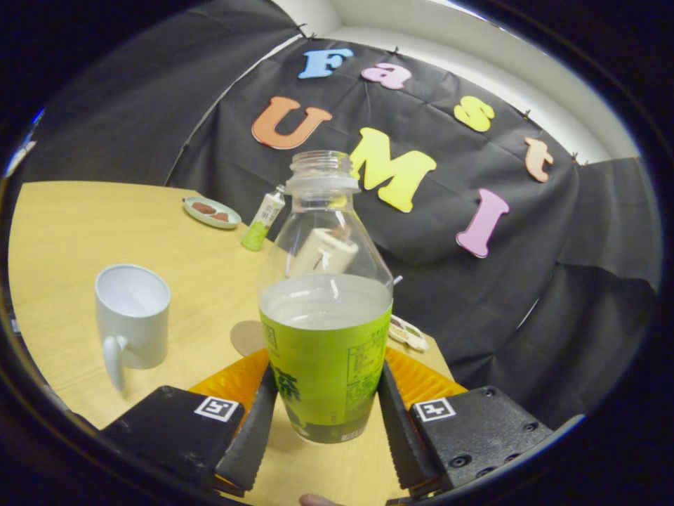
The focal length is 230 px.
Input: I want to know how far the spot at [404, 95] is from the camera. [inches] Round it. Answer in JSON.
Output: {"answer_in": 30}
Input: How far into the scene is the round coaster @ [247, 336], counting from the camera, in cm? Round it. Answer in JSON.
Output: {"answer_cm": 29}
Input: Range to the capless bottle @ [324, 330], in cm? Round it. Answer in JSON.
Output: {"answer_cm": 8}
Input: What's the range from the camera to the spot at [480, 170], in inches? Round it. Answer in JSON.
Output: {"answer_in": 29}
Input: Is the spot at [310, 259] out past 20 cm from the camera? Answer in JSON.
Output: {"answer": false}
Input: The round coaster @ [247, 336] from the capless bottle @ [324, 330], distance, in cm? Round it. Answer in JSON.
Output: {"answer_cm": 26}
